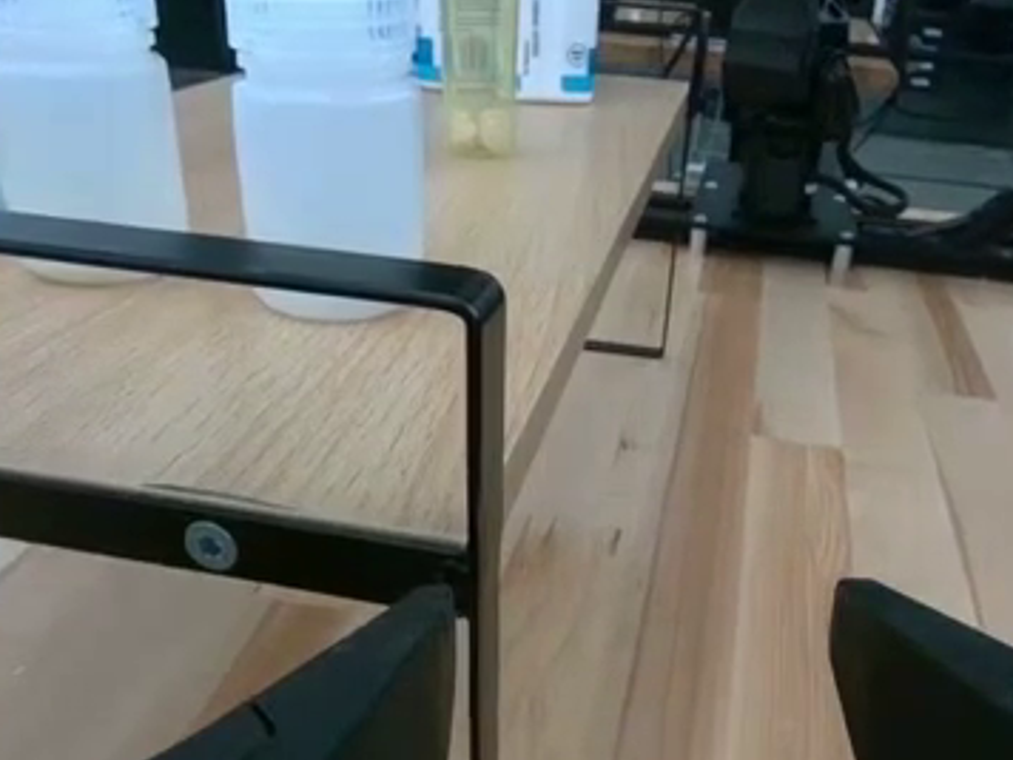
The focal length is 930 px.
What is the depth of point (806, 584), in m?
0.353
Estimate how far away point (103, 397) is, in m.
0.144
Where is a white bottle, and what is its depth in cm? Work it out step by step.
Pixel: (317, 1)
Edges: (234, 106), (419, 95)
Span in pixels = √((419 - 234)² + (106 - 95)²) = 185 px
Actual span ≈ 3.1 cm
Distance = focal length × actual span / span in pixels = 930 × 3.1 / 185 = 15.6 cm
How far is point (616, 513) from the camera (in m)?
0.389
